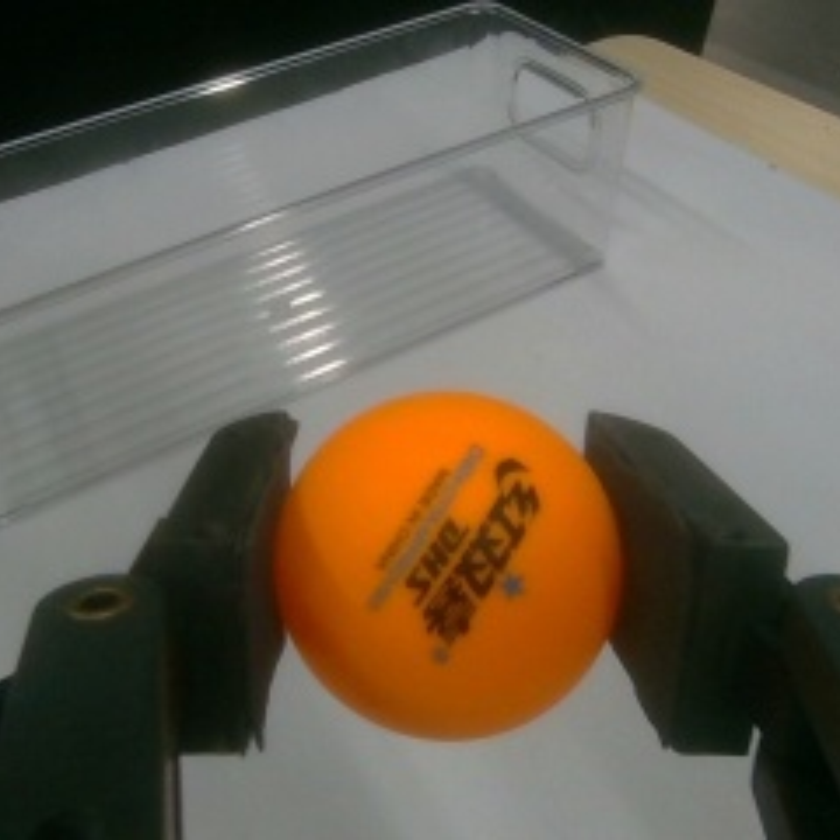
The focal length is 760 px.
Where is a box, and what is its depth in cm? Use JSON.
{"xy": [145, 271], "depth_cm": 21.0}
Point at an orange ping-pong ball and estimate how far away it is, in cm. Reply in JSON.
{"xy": [446, 551], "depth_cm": 7.4}
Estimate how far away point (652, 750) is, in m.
0.18
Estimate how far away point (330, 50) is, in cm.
29.3
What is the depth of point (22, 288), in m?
0.30
